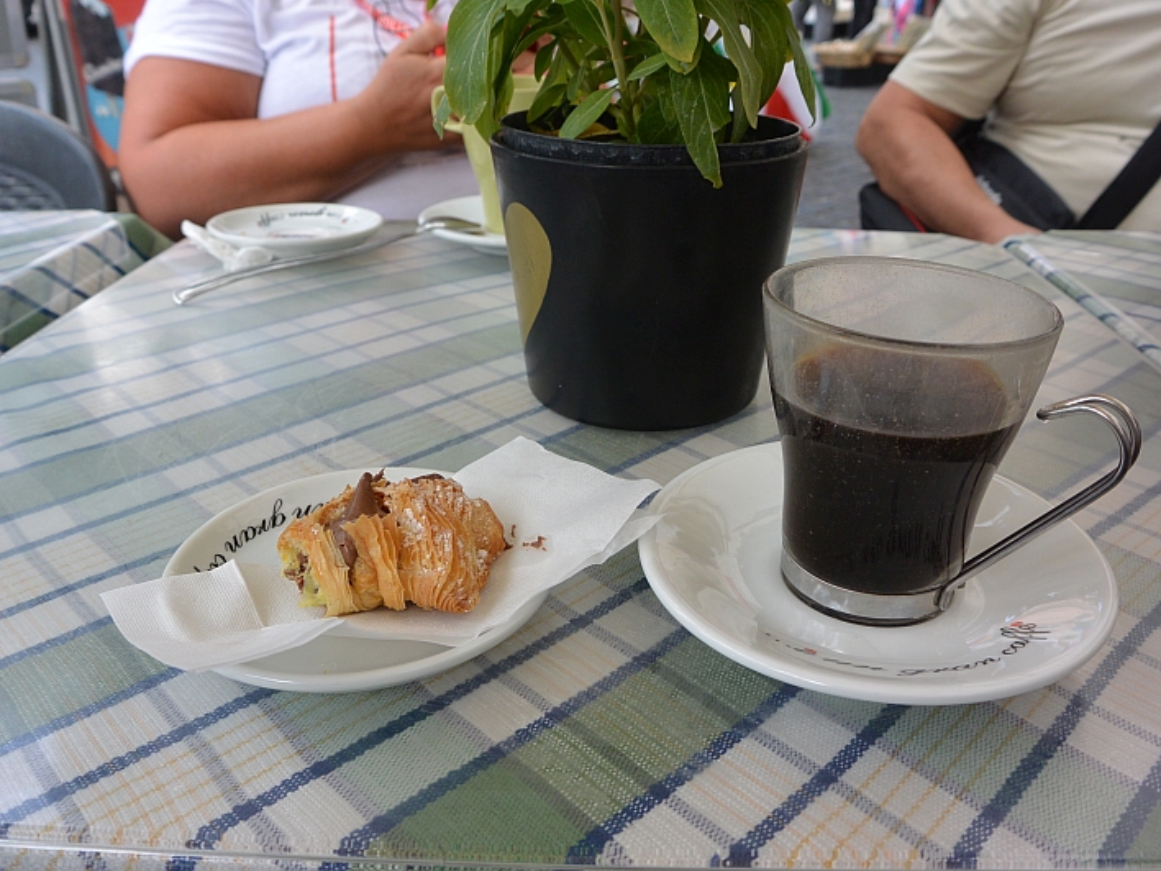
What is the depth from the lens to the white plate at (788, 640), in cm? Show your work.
Edges: (638, 546), (1118, 616)
Real size parallel to the image plane ≈ 16.4 cm
Apparent size = √((1118 - 638)² + (616 - 546)²) = 485 px
Focal length ≈ 980 px
Distance = focal length · real size / apparent size = 980 · 16.4 / 485 = 33.1 cm
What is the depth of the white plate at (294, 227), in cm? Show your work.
Edges: (205, 228), (380, 228)
Real size parallel to the image plane ≈ 12.0 cm
Apparent size = 380 - 205 = 175 px
Distance = focal length · real size / apparent size = 980 · 12.0 / 175 = 67.2 cm
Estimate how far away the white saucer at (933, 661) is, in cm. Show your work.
Edges: (637, 547), (1117, 616)
Real size parallel to the image plane ≈ 16.4 cm
Apparent size = √((1117 - 637)² + (616 - 547)²) = 485 px
Distance = focal length · real size / apparent size = 980 · 16.4 / 485 = 33.1 cm
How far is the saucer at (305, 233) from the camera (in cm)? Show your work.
Edges: (210, 234), (382, 217)
Real size parallel to the image plane ≈ 11.8 cm
Apparent size = √((382 - 210)² + (234 - 217)²) = 173 px
Distance = focal length · real size / apparent size = 980 · 11.8 / 173 = 66.8 cm
